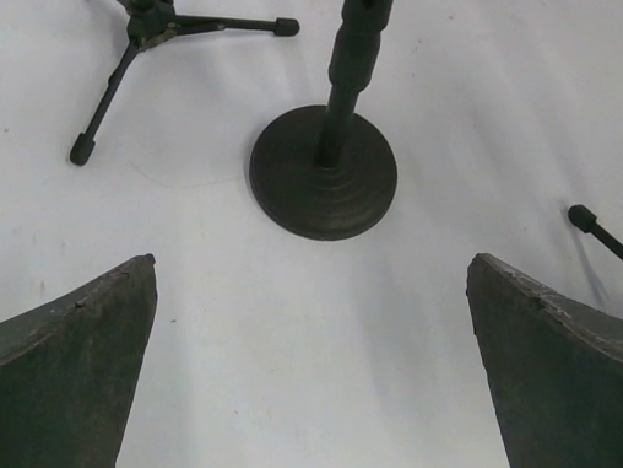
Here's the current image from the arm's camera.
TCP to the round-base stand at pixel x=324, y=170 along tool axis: 18.2 cm
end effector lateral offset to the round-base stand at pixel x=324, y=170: 0.7 cm to the right
